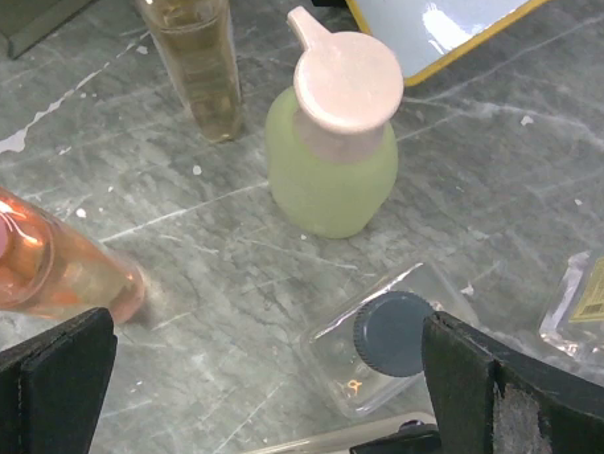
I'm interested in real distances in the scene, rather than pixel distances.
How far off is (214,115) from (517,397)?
0.311 m

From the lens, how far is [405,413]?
0.374 m

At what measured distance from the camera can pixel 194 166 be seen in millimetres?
408

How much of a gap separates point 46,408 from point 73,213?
0.324 meters

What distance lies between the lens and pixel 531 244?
16.02 inches

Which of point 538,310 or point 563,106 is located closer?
point 538,310

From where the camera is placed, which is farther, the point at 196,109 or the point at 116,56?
the point at 116,56

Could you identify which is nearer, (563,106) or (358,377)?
(358,377)

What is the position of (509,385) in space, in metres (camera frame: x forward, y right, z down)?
(0.094, 0.038, 0.029)

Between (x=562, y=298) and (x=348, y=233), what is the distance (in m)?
0.166

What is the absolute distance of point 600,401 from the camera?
8.1cm

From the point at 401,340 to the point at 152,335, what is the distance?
0.230 meters

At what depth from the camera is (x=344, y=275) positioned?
0.395 metres

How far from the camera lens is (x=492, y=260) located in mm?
403

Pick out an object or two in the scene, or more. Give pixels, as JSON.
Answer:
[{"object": "clear black-capped bottle", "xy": [383, 354]}]

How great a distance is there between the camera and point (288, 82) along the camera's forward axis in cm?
42.6

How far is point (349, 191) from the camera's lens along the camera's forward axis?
28.9 centimetres

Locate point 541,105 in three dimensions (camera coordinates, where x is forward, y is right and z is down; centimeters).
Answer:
(43.1, 19.4, -9.8)
